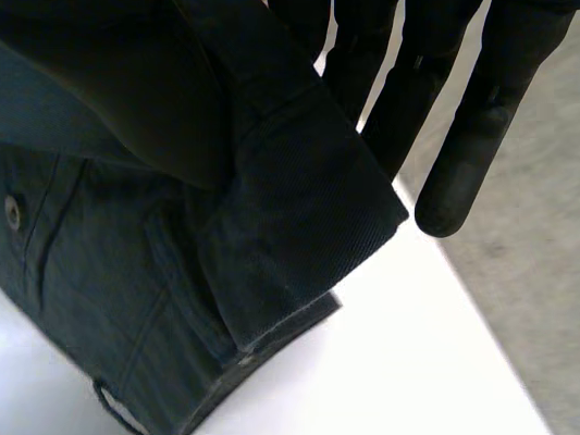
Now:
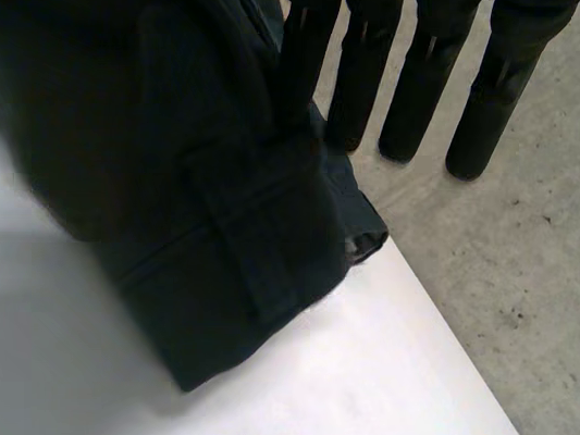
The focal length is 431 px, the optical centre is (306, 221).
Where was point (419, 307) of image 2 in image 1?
[415, 241]
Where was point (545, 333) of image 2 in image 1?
[518, 261]
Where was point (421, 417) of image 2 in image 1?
[396, 319]
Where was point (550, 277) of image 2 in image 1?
[524, 217]
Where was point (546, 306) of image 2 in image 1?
[520, 240]
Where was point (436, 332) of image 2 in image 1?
[428, 260]
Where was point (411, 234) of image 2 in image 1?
[419, 181]
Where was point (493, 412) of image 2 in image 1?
[469, 319]
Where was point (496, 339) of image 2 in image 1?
[481, 265]
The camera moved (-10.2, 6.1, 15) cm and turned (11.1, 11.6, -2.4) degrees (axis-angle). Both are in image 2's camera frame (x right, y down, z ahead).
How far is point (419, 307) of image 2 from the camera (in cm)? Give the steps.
Same point in image 1: (415, 241)
Lens distortion: small
Without the rotation = (415, 241) rotated by (-11.1, -11.6, 2.4) degrees = (324, 328)
Disparity in x = 324 - 419 = -95 px
Pixels from centre = 324 - 306 = 18 px
Depth = (focal length * move right - pixels from centre * move ahead) / disparity = (431 * (-10.2) - 18 * 15) / (-95) = (-4396.2 - 270) / (-95) = -4666.2 / (-95) = 49.1 cm
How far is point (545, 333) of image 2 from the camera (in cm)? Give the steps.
Same point in image 1: (518, 261)
Lens distortion: small
Without the rotation = (518, 261) rotated by (-11.1, -11.6, 2.4) degrees = (420, 349)
Disparity in x = 420 - 545 = -125 px
Pixels from centre = 420 - 306 = 114 px
Depth = (focal length * move right - pixels from centre * move ahead) / disparity = (431 * (-10.2) - 114 * 15) / (-125) = (-4396.2 - 1710) / (-125) = -6106.2 / (-125) = 48.8 cm
